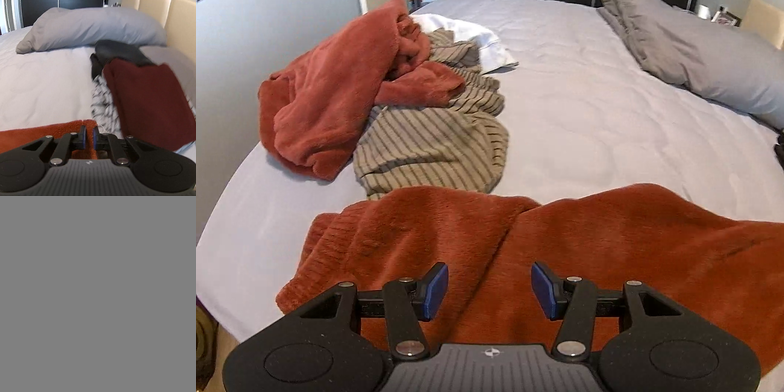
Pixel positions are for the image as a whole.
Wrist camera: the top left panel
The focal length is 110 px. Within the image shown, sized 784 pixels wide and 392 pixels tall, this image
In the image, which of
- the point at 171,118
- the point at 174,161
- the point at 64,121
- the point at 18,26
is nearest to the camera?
the point at 174,161

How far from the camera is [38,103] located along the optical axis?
29.7 centimetres

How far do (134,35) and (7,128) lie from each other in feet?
2.336

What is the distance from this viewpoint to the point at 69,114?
11.35 inches

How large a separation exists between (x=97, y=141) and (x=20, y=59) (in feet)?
1.938

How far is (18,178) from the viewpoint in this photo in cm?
3.3

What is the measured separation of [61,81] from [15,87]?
178 millimetres

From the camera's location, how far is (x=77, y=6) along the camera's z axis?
5.234 feet

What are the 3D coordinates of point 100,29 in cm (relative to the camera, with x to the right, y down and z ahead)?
(1.6, -35.7, 51.1)

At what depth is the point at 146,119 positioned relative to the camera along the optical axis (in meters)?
0.173

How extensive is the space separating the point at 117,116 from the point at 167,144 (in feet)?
0.364

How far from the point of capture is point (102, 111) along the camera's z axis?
0.244 metres

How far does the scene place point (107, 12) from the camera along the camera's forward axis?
0.537 metres

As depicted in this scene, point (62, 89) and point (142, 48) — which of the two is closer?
point (62, 89)

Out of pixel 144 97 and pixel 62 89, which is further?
pixel 62 89

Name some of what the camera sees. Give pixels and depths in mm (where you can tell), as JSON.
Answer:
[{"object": "maroon garment", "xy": [149, 102], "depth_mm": 192}, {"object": "cream headboard", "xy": [190, 37]}]

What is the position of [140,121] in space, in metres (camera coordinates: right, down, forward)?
(0.069, 0.037, 0.173)

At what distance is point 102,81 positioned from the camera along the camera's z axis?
0.262 meters
